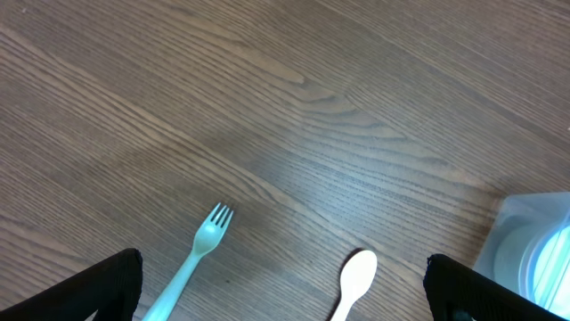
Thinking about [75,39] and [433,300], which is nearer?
[433,300]

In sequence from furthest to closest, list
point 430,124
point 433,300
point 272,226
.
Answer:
point 430,124 → point 272,226 → point 433,300

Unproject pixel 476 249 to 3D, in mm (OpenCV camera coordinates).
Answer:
(213, 97, 319)

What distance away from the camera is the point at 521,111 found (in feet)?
1.107

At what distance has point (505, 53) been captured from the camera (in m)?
0.343

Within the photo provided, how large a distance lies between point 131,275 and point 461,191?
0.341 meters

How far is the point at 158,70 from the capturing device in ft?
1.042

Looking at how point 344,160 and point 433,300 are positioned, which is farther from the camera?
point 344,160

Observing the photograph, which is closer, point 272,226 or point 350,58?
point 272,226

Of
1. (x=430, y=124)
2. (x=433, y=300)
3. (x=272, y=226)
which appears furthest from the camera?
(x=430, y=124)

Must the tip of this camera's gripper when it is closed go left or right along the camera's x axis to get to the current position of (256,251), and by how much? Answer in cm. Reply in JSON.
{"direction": "left", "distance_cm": 2.9}

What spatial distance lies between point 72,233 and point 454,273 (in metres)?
0.347

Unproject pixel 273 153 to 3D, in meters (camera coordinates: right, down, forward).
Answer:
(-0.013, -0.008, 0.316)

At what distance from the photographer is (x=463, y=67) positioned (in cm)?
33.9

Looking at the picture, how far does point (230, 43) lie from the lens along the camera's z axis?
1.068 ft

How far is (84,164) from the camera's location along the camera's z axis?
0.303 m

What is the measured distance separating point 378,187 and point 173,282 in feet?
0.778

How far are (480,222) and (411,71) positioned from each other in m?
0.187

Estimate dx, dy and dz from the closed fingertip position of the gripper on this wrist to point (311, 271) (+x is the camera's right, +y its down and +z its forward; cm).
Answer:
(2.8, 8.3, 21.1)

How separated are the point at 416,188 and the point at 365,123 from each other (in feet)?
0.301

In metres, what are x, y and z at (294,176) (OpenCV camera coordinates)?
(0.009, 0.017, 0.315)

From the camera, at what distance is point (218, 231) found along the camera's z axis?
11.74 inches

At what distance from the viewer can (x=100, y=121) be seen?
1.012 ft

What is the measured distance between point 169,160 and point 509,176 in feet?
1.255

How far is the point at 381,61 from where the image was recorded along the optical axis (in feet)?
1.093

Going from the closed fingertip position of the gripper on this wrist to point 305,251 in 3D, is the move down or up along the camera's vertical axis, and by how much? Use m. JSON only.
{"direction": "down", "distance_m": 0.061}

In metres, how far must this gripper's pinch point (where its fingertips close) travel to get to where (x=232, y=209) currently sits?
0.220
